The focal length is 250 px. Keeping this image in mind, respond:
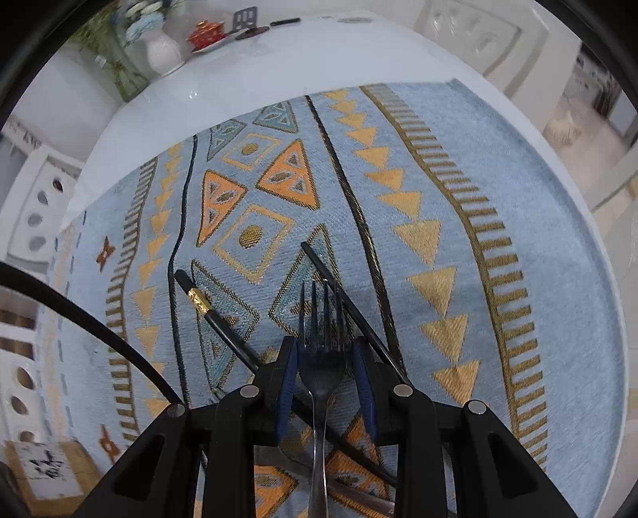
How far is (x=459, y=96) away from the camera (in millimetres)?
169

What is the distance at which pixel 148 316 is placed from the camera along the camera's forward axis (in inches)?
5.65

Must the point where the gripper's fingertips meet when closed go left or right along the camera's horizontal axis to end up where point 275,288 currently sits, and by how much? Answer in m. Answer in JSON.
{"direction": "left", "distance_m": 0.025}

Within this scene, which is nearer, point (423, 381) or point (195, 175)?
point (423, 381)

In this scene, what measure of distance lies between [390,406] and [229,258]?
121 mm

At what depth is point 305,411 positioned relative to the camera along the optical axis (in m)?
0.113

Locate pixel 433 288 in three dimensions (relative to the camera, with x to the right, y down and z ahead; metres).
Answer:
(0.059, 0.003, 0.118)

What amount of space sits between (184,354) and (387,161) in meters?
0.184

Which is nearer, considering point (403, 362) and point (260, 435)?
point (260, 435)

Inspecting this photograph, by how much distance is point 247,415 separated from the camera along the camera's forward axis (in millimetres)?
66

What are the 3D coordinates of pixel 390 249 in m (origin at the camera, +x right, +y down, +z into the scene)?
(0.038, -0.018, 0.127)

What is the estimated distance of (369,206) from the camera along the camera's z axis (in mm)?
139

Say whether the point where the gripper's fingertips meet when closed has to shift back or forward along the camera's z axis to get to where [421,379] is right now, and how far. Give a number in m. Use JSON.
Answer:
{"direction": "back", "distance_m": 0.022}

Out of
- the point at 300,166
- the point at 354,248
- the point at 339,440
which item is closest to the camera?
the point at 339,440

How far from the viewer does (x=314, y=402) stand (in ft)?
0.360

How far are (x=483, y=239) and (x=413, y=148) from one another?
8.5 centimetres

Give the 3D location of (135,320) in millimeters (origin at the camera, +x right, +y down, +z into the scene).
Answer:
(-139, 29, 145)

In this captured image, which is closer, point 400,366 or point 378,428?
point 378,428

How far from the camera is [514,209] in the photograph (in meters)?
0.122

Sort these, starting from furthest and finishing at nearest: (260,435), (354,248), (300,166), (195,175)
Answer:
(195,175)
(300,166)
(354,248)
(260,435)

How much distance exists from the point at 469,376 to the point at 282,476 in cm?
11.4

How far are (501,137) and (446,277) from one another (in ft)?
0.523

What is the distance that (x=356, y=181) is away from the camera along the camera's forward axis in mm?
149

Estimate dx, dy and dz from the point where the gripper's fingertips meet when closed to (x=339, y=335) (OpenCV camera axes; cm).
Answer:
(0.8, -1.1, -1.2)

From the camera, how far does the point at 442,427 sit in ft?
0.198

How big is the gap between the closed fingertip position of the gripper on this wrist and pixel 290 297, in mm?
33
